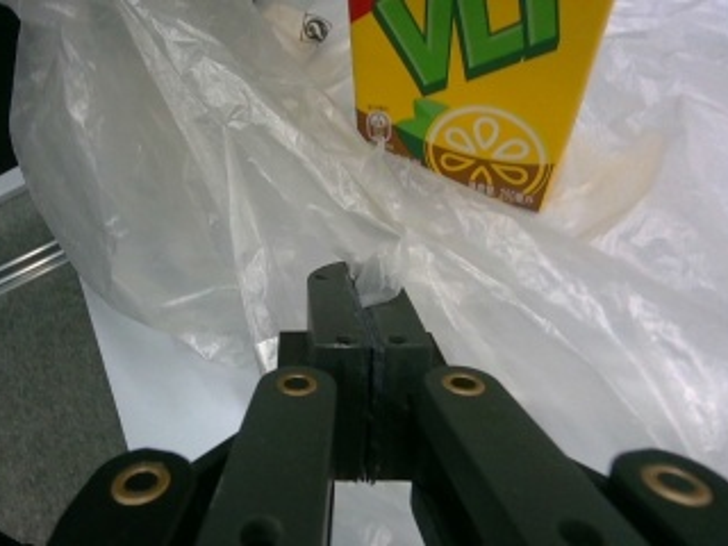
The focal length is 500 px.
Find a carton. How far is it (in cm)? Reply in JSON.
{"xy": [478, 103], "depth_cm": 13.6}
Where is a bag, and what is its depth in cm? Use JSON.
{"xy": [371, 283], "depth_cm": 9.9}
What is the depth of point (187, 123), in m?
0.142
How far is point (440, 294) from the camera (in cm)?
11.7
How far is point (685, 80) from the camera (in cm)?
16.5
